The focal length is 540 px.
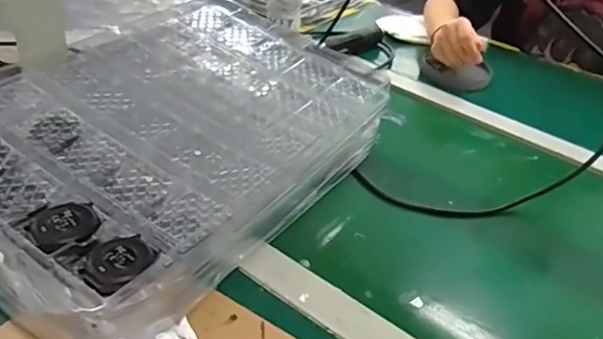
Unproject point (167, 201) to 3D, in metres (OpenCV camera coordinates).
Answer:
(-0.114, 0.026, 0.463)

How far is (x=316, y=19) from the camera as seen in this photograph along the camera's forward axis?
0.979 m

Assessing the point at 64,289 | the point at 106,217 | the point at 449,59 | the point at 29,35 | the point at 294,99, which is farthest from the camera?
the point at 449,59

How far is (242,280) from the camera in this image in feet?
1.590

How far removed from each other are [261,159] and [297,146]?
4.6cm

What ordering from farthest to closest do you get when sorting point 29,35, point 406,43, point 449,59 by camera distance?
point 406,43
point 449,59
point 29,35

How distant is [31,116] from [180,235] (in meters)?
0.212

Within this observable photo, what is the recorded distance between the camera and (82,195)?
17.72 inches

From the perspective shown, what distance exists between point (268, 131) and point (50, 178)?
20.6cm

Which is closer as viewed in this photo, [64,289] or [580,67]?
[64,289]

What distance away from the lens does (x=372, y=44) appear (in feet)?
3.050

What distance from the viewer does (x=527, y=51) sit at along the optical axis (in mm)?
1056

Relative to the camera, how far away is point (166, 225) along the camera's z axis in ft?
1.455

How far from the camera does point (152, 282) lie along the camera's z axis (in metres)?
0.388

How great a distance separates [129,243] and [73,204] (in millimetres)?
64

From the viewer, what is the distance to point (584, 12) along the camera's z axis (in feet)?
3.117

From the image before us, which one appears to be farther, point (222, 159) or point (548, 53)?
point (548, 53)

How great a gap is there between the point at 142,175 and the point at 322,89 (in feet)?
0.799

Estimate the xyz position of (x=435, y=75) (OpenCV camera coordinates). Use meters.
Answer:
(0.222, -0.156, 0.874)

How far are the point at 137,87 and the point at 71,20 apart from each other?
0.202 m

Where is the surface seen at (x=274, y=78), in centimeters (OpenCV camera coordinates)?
(-3.2, -10.9, 63.2)

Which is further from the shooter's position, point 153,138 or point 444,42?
point 444,42

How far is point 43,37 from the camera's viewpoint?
711mm
